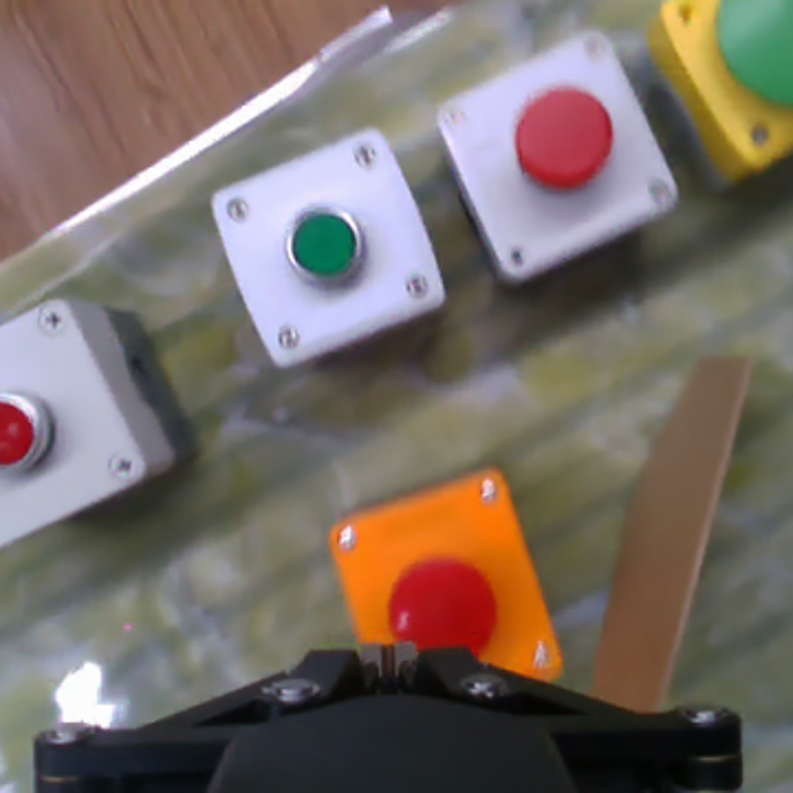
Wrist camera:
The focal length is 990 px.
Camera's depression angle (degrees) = 86 degrees
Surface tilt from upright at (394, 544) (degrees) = 86 degrees
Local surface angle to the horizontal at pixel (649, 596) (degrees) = 84 degrees
